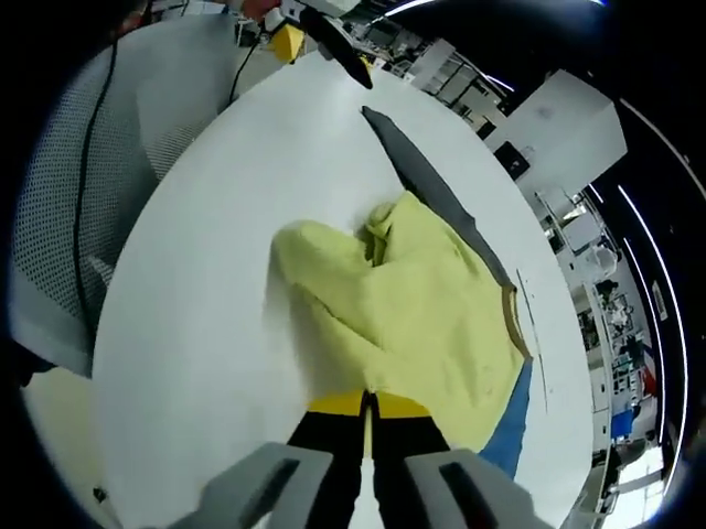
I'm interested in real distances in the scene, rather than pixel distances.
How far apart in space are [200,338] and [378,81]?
1.093 metres

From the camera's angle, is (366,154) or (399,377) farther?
(366,154)

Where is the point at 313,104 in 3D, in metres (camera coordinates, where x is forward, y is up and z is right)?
(0.326, 0.320, -0.096)

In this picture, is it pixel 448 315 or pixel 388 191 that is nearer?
pixel 448 315

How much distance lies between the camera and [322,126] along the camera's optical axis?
29.5cm

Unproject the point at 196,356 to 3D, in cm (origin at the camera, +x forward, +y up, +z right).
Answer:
(10.9, -4.7, -10.4)

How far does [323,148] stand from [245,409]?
295 mm

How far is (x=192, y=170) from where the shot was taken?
15.7 cm

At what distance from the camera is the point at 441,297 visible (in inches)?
8.72

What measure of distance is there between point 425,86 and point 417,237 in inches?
235.02

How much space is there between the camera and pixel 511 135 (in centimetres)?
202.6

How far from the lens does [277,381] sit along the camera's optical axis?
0.423 feet

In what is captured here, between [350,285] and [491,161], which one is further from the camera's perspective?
[491,161]

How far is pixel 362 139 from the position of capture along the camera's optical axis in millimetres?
329

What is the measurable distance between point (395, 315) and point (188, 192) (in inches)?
8.08

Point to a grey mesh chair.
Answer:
[65, 187]

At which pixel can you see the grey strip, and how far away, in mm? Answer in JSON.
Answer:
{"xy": [429, 187], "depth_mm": 348}

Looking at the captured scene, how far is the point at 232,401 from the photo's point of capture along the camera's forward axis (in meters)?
0.109

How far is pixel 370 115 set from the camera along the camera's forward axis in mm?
403
